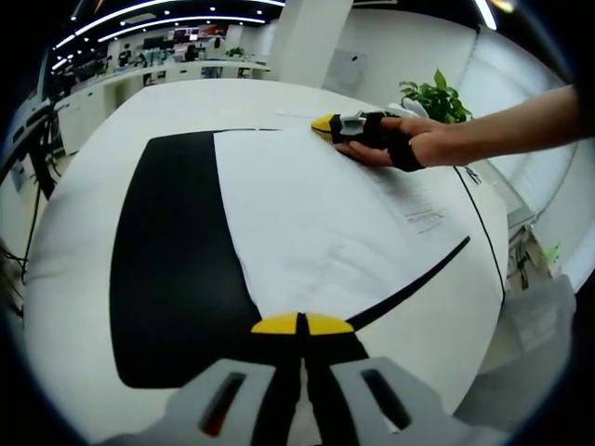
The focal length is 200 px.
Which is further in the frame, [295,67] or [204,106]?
[295,67]

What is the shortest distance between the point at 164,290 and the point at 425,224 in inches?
11.53

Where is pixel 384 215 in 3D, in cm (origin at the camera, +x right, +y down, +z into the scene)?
(9.9, -0.9, 21.5)

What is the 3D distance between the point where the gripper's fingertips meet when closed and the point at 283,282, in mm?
30

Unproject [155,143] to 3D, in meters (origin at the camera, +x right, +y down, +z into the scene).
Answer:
(-0.218, -0.120, 0.219)

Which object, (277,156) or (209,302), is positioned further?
(277,156)

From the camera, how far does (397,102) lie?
2.129 m

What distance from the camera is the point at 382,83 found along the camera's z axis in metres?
2.168

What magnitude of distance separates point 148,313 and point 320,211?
0.576 feet

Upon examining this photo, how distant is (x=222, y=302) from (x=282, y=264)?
0.172ft

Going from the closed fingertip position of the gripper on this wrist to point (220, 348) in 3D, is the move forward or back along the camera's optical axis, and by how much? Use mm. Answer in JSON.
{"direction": "back", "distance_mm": 21}

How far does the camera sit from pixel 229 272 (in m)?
0.132

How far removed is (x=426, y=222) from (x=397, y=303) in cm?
13.9

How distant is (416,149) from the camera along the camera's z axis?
19.6cm

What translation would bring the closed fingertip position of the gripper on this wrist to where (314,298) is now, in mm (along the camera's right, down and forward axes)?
(7, -5, 16)

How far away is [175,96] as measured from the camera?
404mm

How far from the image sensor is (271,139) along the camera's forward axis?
28.1 centimetres

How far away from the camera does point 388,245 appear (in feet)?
0.599

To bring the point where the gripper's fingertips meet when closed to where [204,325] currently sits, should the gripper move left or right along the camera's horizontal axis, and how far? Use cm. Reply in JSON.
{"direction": "left", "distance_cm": 6.4}

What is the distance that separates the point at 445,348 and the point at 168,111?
1.978ft

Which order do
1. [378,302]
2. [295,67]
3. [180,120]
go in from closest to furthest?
[378,302]
[180,120]
[295,67]

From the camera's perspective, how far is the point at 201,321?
4.04 inches

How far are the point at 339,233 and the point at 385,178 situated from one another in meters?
0.157

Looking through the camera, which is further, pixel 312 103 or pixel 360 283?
pixel 312 103

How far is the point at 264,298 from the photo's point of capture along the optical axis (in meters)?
0.123

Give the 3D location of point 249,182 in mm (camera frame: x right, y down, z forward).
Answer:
(-54, -43, 201)

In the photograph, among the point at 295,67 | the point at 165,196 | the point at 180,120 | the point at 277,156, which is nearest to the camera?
the point at 165,196
